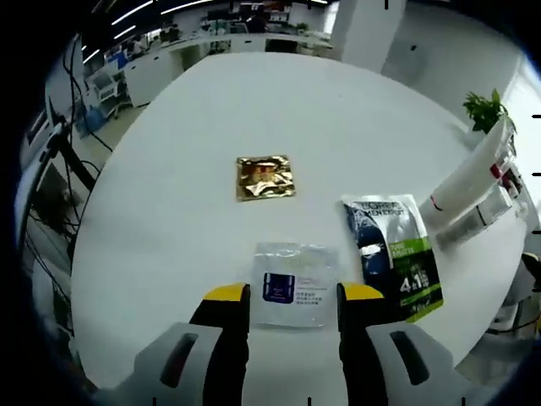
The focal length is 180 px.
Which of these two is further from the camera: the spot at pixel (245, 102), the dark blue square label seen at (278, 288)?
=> The spot at pixel (245, 102).
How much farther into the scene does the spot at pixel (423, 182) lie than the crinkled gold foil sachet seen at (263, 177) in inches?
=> 1.7 inches.
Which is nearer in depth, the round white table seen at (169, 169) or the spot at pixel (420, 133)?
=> The round white table seen at (169, 169).
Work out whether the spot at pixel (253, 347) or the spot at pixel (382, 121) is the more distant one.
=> The spot at pixel (382, 121).
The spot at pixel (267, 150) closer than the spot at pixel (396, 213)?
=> No.
